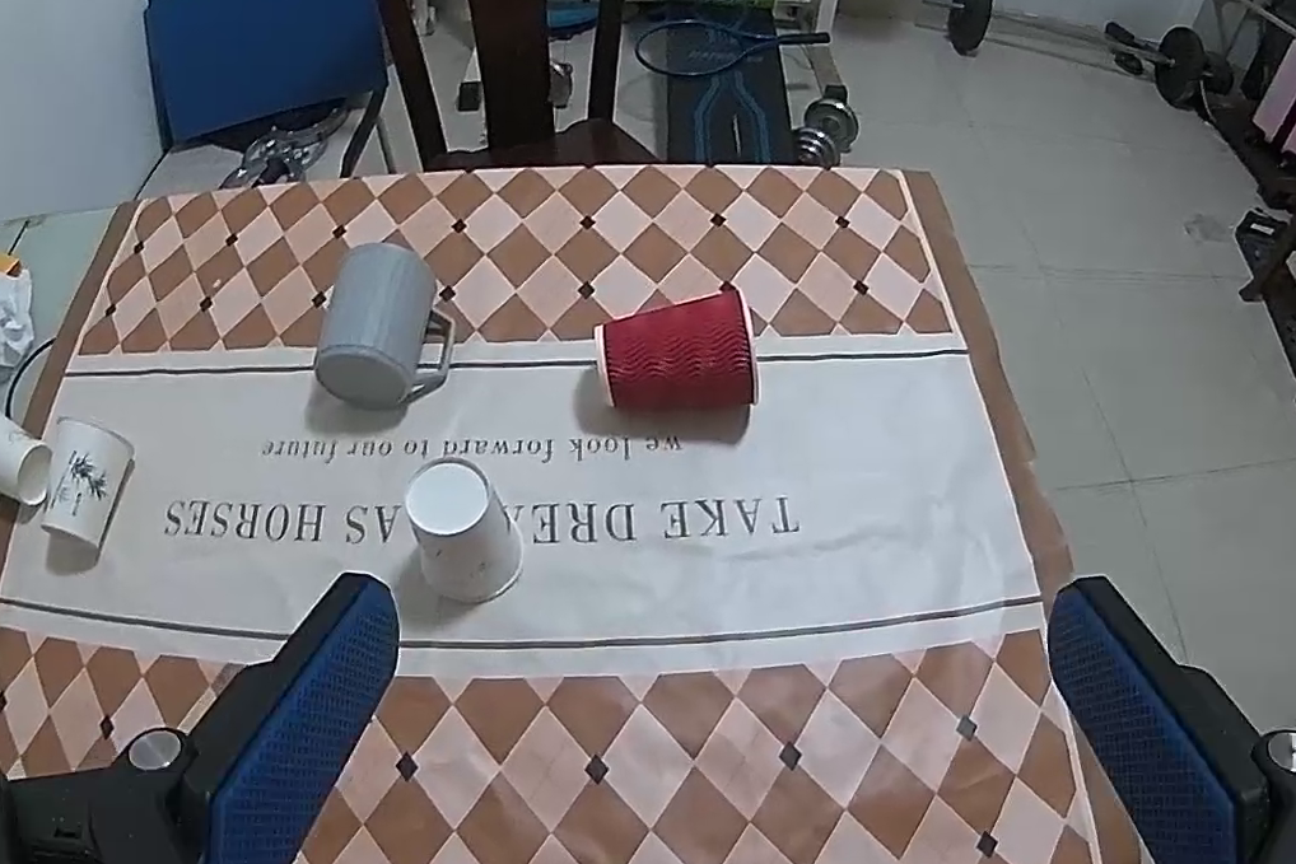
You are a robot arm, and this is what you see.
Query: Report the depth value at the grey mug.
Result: Its depth is about 55.2 centimeters.
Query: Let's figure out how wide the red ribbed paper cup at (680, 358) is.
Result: Close to 7.8 centimeters.
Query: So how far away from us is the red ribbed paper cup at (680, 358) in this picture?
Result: About 56.4 centimeters from the camera.
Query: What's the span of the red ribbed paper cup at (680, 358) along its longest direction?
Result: Roughly 11.1 centimeters.
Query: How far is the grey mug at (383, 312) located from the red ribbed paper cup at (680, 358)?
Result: 22.7 centimeters or so.
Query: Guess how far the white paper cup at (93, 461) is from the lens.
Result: Maybe 46.4 centimeters.
